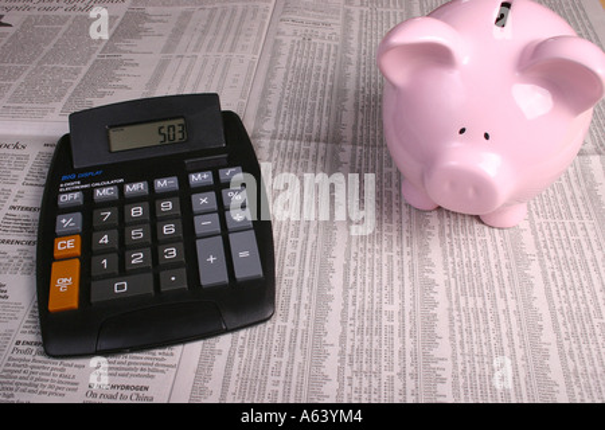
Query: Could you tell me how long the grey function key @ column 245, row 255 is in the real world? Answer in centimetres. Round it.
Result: 3 centimetres
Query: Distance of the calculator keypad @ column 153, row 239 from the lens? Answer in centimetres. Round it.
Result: 51 centimetres
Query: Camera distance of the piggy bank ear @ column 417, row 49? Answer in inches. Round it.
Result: 18 inches
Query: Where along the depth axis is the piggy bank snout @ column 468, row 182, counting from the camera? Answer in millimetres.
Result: 454 millimetres
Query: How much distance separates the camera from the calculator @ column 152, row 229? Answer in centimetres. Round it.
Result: 52 centimetres
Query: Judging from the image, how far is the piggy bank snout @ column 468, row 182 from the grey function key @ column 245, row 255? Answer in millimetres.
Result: 145 millimetres
